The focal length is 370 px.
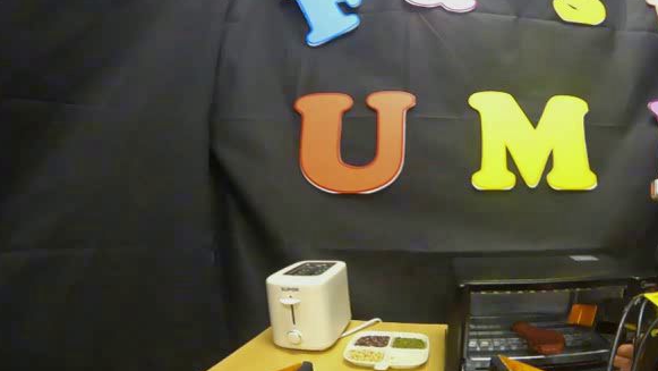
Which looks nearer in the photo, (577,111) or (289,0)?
(577,111)

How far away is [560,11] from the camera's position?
32.43 inches

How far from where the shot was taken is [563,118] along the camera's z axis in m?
0.792

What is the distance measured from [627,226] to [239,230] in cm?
103.4

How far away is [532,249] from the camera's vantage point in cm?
77.2

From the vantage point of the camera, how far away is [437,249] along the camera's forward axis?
2.712 feet

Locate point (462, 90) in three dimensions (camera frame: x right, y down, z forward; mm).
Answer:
(341, -292, 879)

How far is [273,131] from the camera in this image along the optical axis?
947mm

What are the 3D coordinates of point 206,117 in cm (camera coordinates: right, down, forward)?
(-32.6, -20.2, 90.2)

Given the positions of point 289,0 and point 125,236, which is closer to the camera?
point 125,236

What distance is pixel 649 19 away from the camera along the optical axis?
698 mm

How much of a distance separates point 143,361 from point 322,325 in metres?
0.486

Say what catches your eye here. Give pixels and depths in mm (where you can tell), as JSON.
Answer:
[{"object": "oven", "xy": [535, 270]}, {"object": "white toaster", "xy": [306, 303], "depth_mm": 613}, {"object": "meat", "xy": [535, 336], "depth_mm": 478}]

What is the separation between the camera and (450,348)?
45.4 cm

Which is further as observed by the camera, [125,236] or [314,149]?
[314,149]

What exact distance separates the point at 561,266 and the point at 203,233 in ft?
2.636

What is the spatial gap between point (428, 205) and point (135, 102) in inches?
29.76

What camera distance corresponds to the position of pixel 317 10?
990mm
